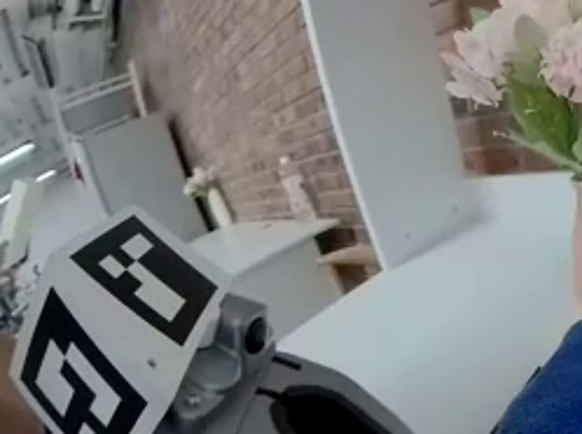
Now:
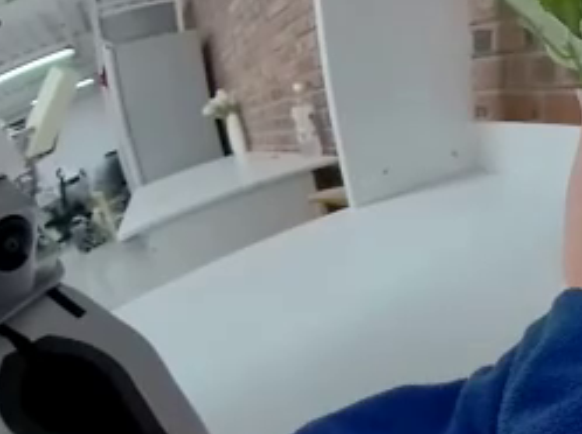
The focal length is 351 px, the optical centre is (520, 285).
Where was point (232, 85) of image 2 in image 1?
[207, 161]
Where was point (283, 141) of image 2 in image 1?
[271, 209]
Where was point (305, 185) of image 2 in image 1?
[309, 251]
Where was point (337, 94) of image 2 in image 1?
[358, 177]
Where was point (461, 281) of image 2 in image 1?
[506, 317]
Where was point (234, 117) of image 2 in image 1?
[215, 193]
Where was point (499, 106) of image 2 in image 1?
[482, 159]
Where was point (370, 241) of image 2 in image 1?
[418, 298]
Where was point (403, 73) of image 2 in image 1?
[406, 151]
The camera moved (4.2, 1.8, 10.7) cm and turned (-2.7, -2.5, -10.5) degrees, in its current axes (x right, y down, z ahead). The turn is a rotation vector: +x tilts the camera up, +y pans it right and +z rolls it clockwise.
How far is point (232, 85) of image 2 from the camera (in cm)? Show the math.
Same point in image 1: (207, 161)
Lens distortion: too large to triangulate
Depth ≈ 134.6 cm
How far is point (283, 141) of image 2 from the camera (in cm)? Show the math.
Same point in image 1: (271, 209)
Lens distortion: too large to triangulate
Depth ≈ 117.2 cm
